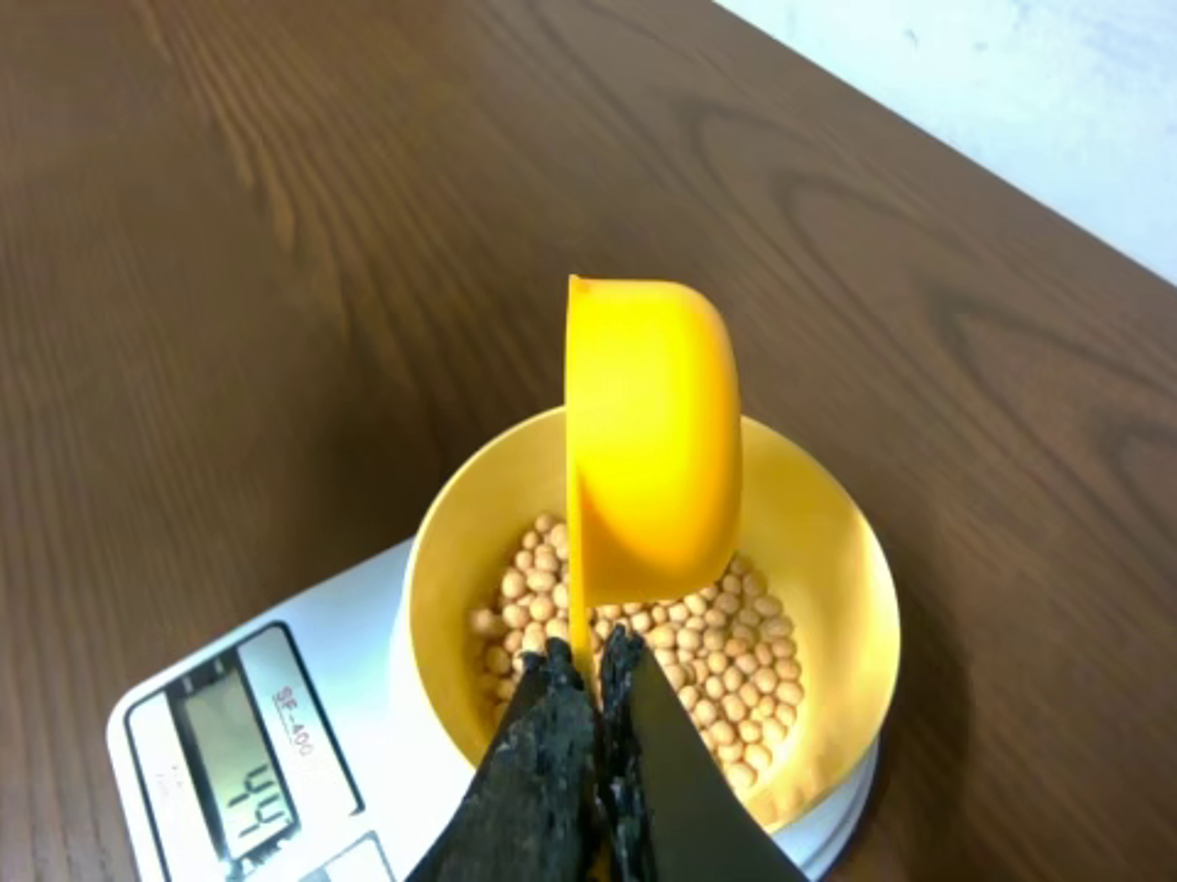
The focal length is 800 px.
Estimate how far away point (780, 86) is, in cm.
49.0
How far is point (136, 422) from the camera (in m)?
0.333
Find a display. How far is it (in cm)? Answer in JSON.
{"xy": [236, 758], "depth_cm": 23.3}
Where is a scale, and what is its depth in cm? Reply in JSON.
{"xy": [290, 768], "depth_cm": 22.9}
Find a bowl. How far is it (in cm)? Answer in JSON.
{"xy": [807, 540], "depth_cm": 21.5}
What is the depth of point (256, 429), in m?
0.330
